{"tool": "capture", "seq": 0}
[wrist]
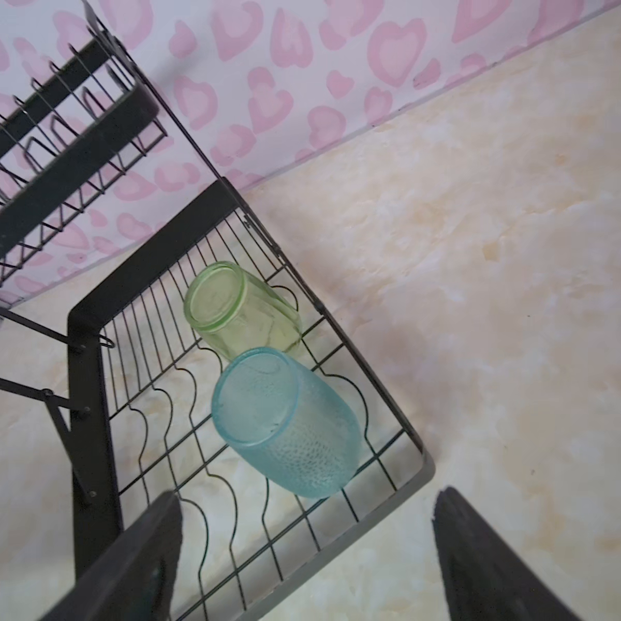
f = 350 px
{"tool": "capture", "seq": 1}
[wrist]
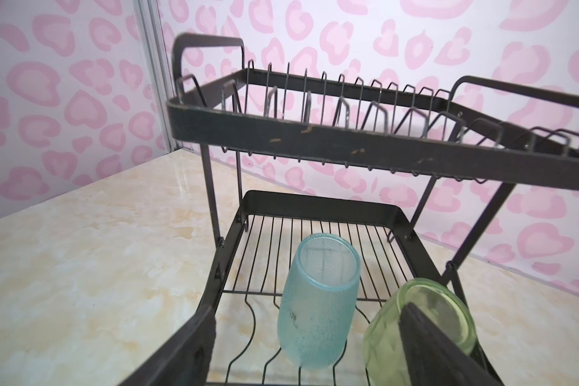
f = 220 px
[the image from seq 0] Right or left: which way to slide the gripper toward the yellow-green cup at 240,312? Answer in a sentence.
For the yellow-green cup at 240,312, it's left.
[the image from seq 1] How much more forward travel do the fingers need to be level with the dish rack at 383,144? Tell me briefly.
Around 5.6 cm forward.
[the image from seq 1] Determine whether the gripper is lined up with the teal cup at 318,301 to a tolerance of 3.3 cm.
No.
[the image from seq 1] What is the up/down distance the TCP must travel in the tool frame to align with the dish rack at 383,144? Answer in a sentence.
Nudge it 5.7 cm up.
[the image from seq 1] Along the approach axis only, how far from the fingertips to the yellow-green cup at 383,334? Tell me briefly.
Around 6.7 cm to go.
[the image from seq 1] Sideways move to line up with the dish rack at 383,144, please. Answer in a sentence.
That's 4.2 cm right.
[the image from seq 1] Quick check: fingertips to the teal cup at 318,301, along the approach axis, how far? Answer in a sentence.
I'd say 5.8 cm.
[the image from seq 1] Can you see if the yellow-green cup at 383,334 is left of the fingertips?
No.
